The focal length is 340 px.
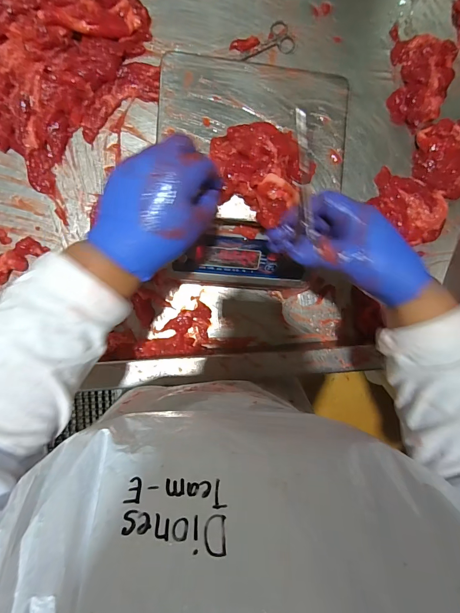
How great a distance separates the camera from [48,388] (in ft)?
0.867

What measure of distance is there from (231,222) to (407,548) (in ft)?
1.148

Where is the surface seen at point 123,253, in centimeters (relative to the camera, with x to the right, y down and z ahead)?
(-8.8, -4.4, 28.3)

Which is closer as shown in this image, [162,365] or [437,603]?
[437,603]

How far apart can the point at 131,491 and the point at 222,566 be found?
6.0cm

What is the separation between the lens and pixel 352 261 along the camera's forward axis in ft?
1.049

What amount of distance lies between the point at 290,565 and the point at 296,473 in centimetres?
5.8

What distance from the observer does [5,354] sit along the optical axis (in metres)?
0.248

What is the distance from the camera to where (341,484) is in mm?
214

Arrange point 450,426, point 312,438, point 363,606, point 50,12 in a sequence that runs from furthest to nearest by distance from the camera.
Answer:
1. point 50,12
2. point 450,426
3. point 312,438
4. point 363,606

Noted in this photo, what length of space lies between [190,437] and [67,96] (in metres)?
0.508

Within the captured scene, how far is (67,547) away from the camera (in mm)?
160

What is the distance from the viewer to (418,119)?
1.787ft

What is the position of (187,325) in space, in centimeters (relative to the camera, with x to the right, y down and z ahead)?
(-6.5, 2.9, 52.0)

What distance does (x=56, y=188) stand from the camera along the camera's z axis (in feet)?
1.668

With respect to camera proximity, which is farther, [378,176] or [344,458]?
[378,176]

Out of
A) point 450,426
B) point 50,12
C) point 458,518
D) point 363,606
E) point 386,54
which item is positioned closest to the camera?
point 363,606

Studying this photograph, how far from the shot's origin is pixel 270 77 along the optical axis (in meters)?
0.406

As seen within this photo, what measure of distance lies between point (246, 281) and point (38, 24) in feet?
1.469

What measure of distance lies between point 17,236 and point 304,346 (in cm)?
46.2

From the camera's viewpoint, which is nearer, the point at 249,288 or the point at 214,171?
the point at 214,171

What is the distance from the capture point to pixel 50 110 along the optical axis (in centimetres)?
48.8

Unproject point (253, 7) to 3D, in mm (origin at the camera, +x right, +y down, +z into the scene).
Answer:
(36, -468, 533)
